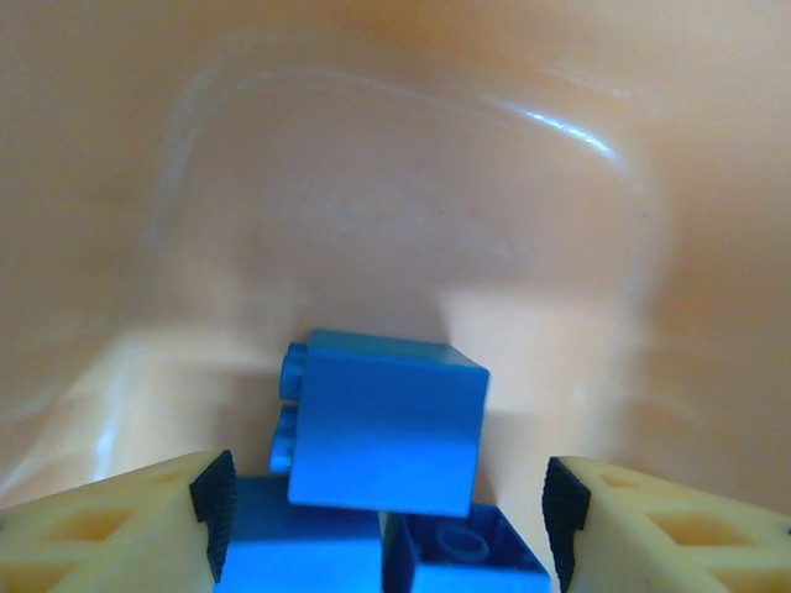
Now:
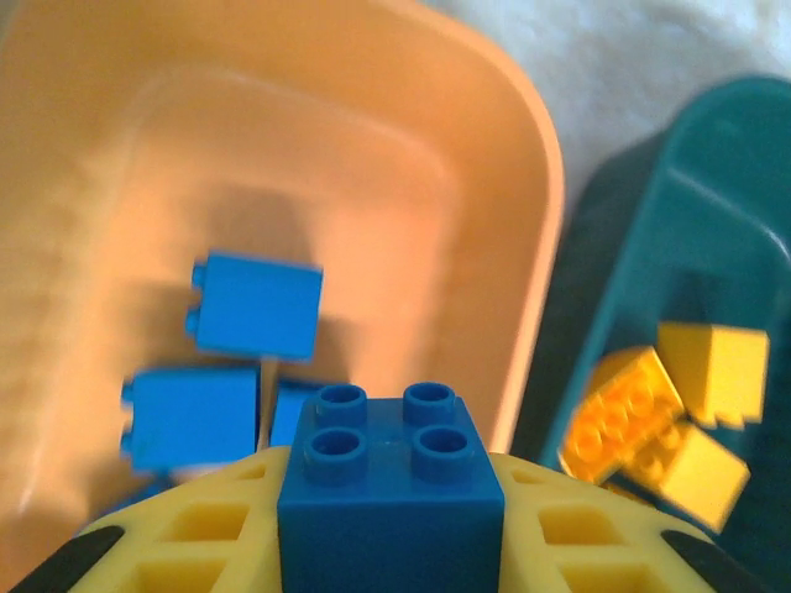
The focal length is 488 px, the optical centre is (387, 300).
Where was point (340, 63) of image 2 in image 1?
[517, 34]
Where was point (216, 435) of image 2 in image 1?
out of view
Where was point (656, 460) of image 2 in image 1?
out of view
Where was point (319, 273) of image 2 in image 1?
[482, 379]
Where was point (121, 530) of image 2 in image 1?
on the gripper
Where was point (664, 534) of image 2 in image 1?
on the gripper
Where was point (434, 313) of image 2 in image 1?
[621, 409]
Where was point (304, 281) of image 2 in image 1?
[457, 395]
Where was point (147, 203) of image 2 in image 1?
[213, 253]
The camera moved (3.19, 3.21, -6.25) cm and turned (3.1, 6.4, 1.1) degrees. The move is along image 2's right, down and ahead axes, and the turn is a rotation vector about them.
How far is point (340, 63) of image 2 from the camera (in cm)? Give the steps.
In image 1: (517, 34)
Lens distortion: small
Without the rotation = (517, 34) rotated by (-3.1, -6.4, -1.1) degrees = (453, 71)
Parallax in x = 453 - 340 = 113 px
Pixels from centre = 453 - 387 = 66 px
Depth = (focal length · move right - pixels from centre · move ahead) / parallax = (488 · 3.19 - 66 · (-6.25)) / 113 = (1556.72 - (-412.5)) / 113 = 1969.22 / 113 = 17.4 cm
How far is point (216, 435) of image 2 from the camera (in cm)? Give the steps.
In image 1: out of view, so can't triangulate
Depth ≈ 15.9 cm
